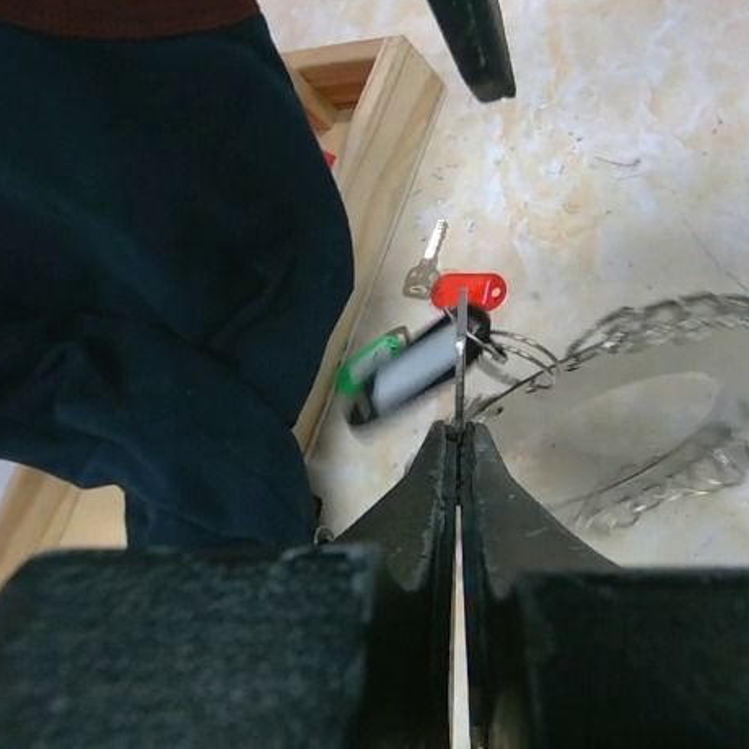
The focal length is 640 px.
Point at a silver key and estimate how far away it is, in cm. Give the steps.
Pixel: (424, 275)
Endpoints: (412, 296), (447, 226)
Apparent size = sqrt((447 - 412)^2 + (296 - 226)^2) = 78 px
Physical size ≈ 4.8 cm
Depth = focal length * physical size / apparent size = 640 * 4.8 / 78 = 39.4 cm
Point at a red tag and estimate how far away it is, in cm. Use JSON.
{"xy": [486, 289], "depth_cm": 35.8}
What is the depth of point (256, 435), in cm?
32.4
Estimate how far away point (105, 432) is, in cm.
32.3
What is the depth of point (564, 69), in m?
0.38
